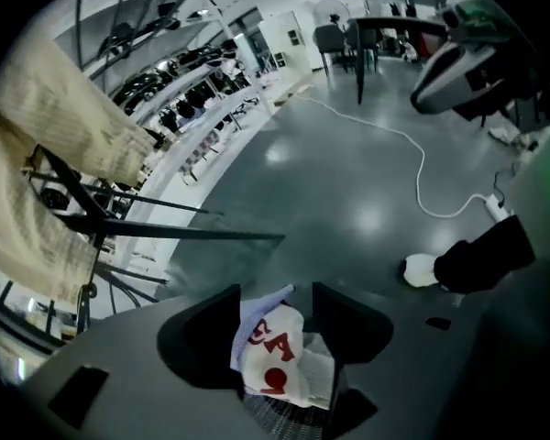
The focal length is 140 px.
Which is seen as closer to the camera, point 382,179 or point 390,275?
point 390,275

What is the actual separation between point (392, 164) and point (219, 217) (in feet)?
3.294

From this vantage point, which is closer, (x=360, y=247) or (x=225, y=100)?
(x=360, y=247)

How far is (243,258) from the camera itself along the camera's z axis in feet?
2.050

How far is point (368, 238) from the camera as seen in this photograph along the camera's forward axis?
46.2cm

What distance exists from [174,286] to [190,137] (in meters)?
1.071

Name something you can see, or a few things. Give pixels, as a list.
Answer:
- garment (276, 356)

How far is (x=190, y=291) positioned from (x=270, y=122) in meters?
1.536

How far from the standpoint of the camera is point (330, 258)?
48.8 centimetres

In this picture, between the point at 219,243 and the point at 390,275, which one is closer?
the point at 390,275

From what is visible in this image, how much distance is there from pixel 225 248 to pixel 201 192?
91.5 centimetres

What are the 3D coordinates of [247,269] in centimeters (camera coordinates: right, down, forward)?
(-12.0, 22.3, 59.1)

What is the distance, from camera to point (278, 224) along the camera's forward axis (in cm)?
63.9

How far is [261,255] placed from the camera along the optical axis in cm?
59.9

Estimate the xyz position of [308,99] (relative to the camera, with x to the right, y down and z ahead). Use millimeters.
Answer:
(373, -1334, 1213)

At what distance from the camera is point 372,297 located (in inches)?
14.65

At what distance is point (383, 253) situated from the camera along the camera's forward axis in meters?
0.417

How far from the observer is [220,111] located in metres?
0.907
